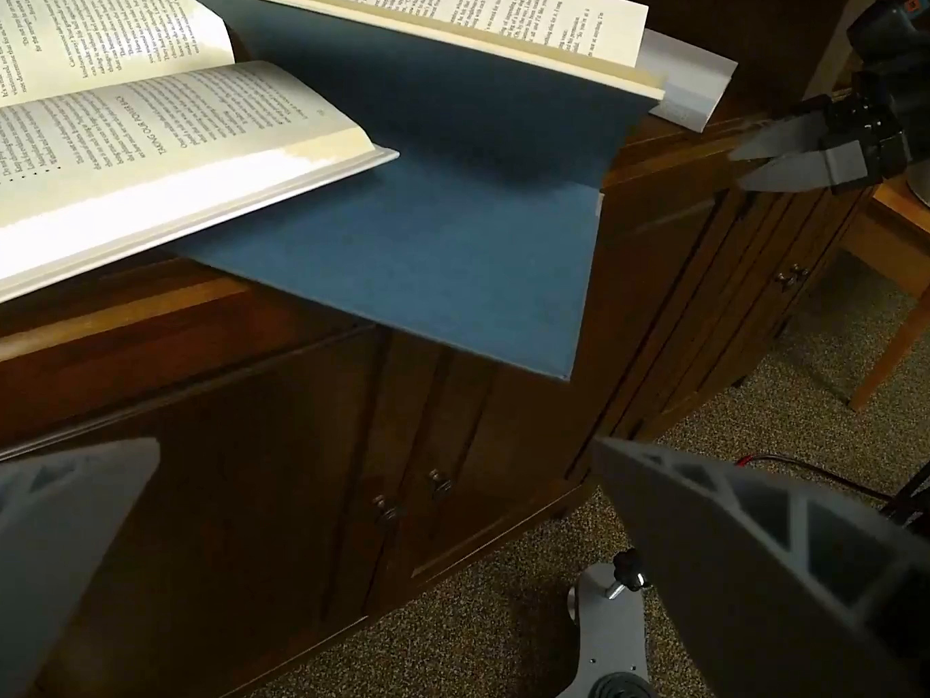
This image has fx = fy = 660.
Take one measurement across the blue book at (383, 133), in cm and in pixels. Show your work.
Actual span ≈ 14.0 cm
Edge pixels: (332, 307), (418, 18)
Span in pixels = sqrt((418 - 332)^2 + (307 - 18)^2) = 302 px
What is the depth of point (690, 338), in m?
0.884
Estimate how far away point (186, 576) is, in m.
0.502
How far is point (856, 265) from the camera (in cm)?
188.9
